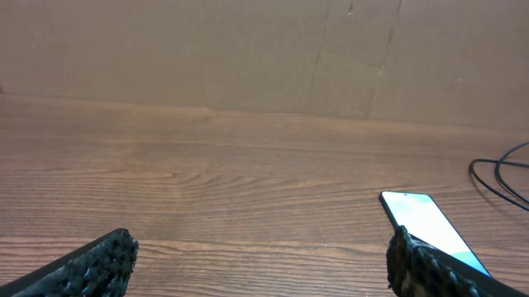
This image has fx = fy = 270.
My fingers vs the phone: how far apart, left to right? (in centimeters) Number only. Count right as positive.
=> 20.2
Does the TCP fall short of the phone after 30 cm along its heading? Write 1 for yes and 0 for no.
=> 0
